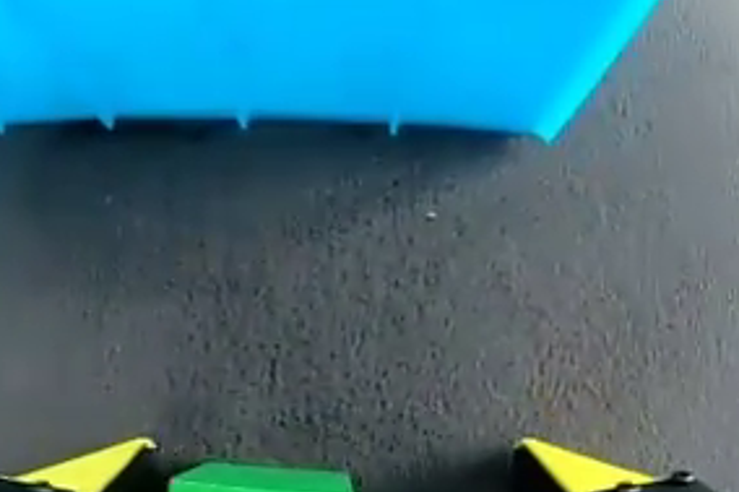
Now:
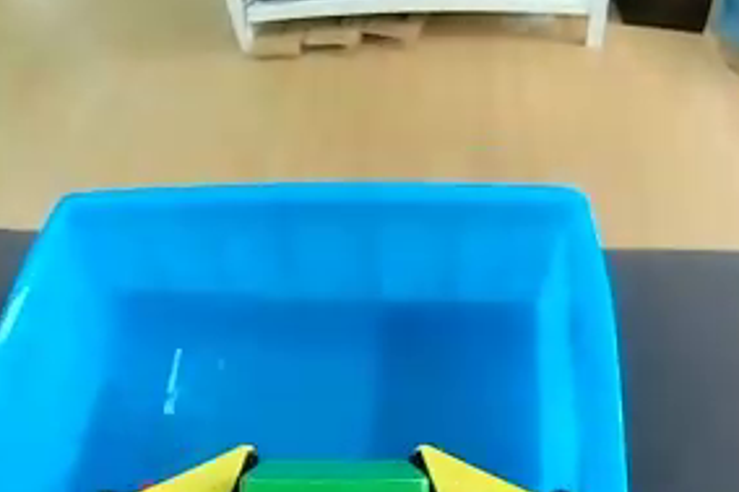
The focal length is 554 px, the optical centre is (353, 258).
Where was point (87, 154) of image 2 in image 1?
out of view
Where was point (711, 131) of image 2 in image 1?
out of view
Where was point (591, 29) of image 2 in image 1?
out of view
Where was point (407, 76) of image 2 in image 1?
out of view
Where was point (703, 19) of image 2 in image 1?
out of view
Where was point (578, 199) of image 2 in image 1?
out of view
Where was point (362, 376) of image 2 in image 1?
out of view
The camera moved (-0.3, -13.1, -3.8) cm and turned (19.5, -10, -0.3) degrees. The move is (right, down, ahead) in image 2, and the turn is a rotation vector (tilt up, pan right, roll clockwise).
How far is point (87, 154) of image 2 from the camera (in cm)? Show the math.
In image 1: out of view, so can't triangulate
Estimated depth ~ 150.5 cm
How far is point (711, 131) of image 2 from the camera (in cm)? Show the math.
In image 1: out of view, so can't triangulate
Estimated depth ~ 122.9 cm
